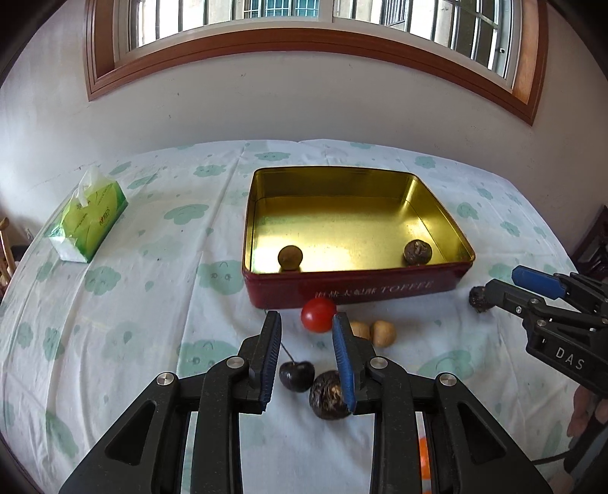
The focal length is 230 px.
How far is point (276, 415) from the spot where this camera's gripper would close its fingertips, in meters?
0.091

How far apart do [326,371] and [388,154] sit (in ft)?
1.546

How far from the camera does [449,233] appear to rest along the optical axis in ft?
0.803

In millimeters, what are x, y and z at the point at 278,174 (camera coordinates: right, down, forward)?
(-36, -108, 293)

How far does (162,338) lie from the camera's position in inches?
7.08

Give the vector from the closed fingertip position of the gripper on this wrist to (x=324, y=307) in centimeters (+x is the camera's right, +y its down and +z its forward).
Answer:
(1.5, 0.6, 5.5)

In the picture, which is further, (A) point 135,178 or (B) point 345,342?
(A) point 135,178

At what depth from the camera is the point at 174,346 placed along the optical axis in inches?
6.96

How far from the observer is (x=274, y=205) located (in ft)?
1.026

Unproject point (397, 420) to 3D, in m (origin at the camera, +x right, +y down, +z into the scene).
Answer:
(0.026, 0.046, 0.051)

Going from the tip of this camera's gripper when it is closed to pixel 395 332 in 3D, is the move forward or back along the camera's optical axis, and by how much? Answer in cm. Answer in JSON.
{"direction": "forward", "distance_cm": 5.1}

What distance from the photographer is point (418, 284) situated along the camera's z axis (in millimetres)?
206

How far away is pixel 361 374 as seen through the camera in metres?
0.074

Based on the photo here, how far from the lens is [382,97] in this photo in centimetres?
49.6

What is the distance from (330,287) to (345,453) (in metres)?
0.139

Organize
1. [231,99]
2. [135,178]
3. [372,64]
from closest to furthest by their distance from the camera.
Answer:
[135,178], [372,64], [231,99]

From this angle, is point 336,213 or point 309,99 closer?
point 336,213

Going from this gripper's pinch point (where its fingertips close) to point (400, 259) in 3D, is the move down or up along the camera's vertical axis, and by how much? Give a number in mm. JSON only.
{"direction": "up", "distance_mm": 32}

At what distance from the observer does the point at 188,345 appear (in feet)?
0.589

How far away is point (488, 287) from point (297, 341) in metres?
0.165

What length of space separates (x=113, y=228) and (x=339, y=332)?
0.366 metres

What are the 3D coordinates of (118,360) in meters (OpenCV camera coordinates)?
(-0.182, 0.100, 0.156)

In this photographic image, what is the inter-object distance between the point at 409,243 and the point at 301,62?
520 mm

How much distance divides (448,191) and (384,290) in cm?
32.2

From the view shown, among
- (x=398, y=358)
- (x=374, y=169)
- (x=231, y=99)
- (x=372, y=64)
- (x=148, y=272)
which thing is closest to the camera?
(x=398, y=358)

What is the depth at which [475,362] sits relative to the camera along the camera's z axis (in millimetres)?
173
